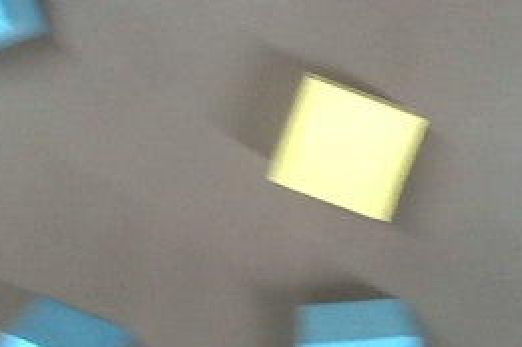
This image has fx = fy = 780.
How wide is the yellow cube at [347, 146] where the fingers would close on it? 2.7 in.
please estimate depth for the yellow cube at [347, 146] 16.1 in.
